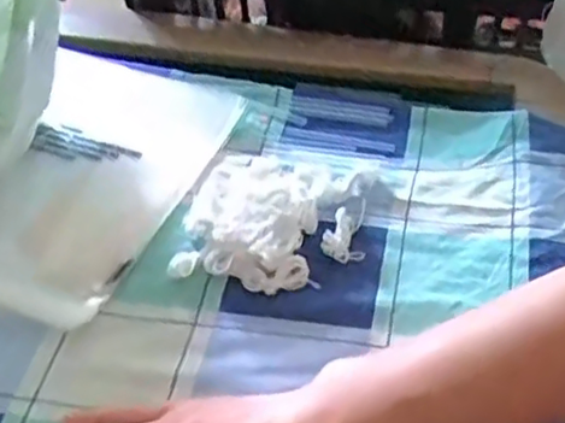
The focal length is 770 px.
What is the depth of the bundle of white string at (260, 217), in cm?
47.3
